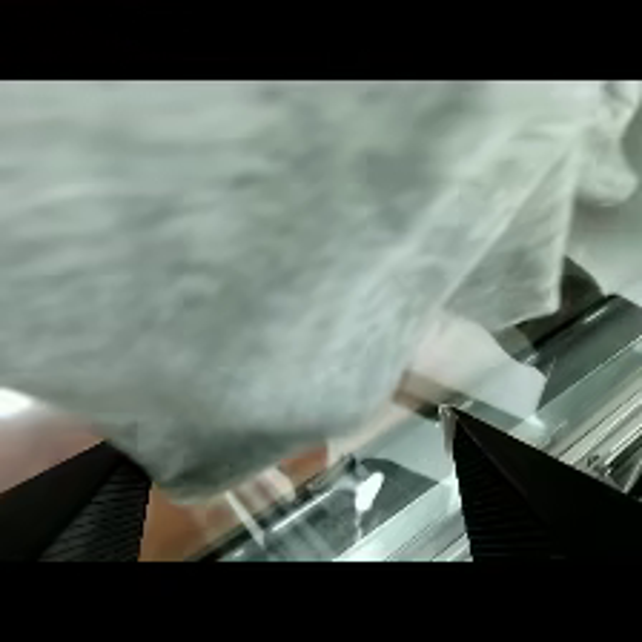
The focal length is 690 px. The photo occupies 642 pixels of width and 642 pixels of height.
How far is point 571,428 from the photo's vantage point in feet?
1.489

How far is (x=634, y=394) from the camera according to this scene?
52.0 centimetres

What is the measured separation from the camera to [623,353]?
0.429m

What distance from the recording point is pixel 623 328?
0.417 meters

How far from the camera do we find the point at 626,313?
414 millimetres

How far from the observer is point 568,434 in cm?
45.7

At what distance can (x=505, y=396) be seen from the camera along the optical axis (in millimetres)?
364

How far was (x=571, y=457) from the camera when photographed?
18.56 inches

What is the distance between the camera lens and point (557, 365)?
1.255 ft
